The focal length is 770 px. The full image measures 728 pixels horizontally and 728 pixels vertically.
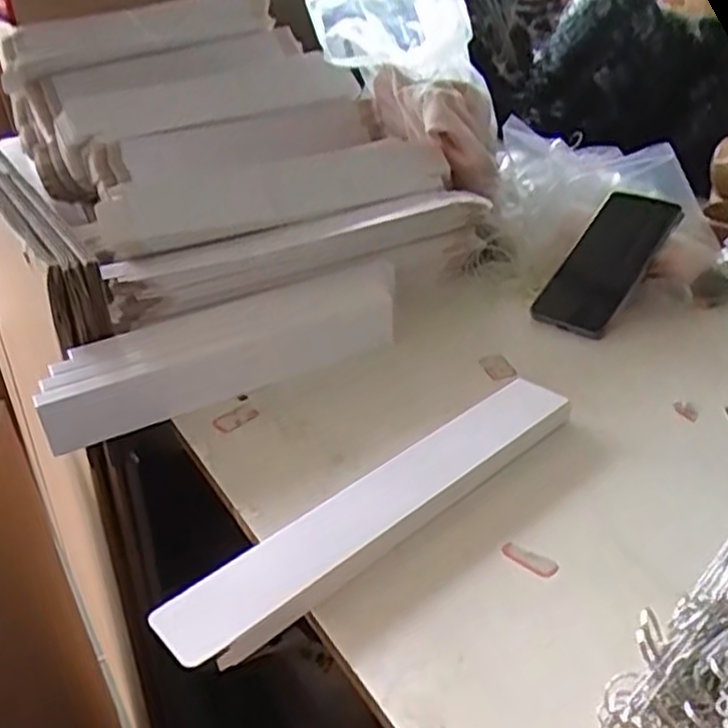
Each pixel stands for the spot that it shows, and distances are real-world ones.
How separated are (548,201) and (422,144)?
0.464 feet

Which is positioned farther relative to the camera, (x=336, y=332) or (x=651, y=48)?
(x=651, y=48)

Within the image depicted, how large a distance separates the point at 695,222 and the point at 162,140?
1.901 feet

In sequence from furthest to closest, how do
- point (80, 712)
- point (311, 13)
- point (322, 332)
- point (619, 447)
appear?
point (80, 712) → point (311, 13) → point (322, 332) → point (619, 447)

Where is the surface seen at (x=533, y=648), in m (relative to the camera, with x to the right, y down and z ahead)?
(0.094, 0.158, 0.426)

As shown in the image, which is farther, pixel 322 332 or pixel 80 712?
pixel 80 712

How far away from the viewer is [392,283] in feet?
2.38

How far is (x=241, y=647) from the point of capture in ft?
1.41

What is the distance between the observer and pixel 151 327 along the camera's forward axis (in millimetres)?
662

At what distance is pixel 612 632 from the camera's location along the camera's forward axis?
42.5cm

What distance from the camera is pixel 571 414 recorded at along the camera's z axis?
58.4 centimetres

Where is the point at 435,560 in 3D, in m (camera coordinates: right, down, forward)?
(0.045, 0.124, 0.485)

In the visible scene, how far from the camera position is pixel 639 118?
90.3 centimetres

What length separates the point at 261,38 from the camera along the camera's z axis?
36.36 inches

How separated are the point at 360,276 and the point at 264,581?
0.33 meters

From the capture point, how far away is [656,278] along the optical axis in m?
0.69

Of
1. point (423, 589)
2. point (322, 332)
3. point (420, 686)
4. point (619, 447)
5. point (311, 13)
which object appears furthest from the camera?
point (311, 13)

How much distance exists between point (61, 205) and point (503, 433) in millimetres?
671

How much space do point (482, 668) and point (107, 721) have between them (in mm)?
931

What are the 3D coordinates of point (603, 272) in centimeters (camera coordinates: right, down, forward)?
(21.8, -8.4, 70.2)

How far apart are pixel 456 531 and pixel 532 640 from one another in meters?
0.09

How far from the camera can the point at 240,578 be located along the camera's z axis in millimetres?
469

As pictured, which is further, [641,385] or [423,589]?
[641,385]
